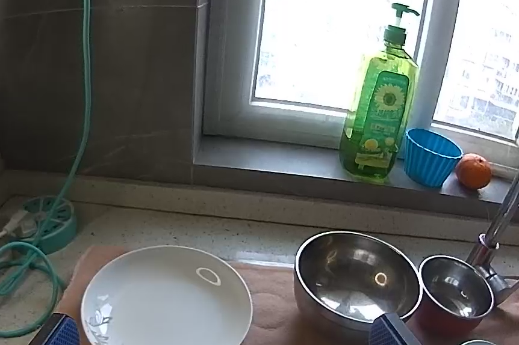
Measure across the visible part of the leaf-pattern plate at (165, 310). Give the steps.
Real size: about 18.2 cm
Edge pixels: (80, 311), (253, 311)
Size in pixels = 253 - 80 = 173 px
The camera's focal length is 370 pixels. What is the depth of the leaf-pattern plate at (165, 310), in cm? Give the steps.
Depth = focal length * real size / size in pixels = 370 * 18.2 / 173 = 38.9 cm
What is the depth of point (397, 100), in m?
0.49
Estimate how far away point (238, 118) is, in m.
0.64
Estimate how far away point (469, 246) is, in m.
0.58
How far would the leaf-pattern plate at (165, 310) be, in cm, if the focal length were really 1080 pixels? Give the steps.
Depth = focal length * real size / size in pixels = 1080 * 18.2 / 173 = 113.6 cm
